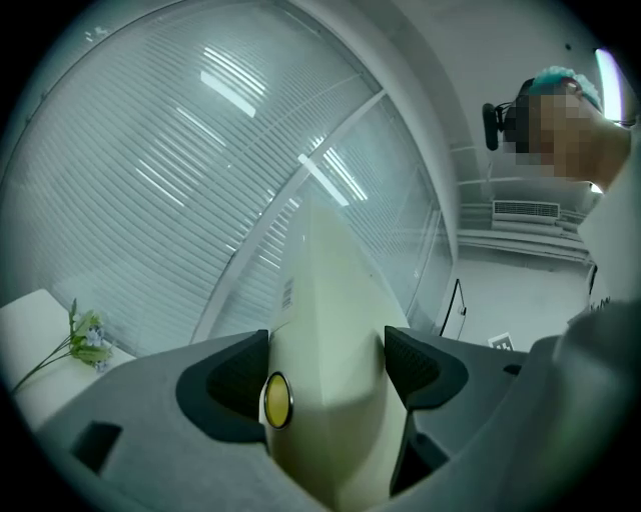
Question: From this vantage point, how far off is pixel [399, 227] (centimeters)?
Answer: 80.9 centimetres

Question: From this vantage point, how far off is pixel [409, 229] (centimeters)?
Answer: 88.2 centimetres

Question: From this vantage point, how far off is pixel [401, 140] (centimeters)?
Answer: 76.7 centimetres

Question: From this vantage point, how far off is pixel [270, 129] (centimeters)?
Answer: 36.7 centimetres

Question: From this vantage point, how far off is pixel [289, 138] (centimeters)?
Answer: 40.6 centimetres

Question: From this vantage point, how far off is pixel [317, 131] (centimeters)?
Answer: 45.2 centimetres

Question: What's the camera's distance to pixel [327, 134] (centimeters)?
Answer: 47.1 centimetres

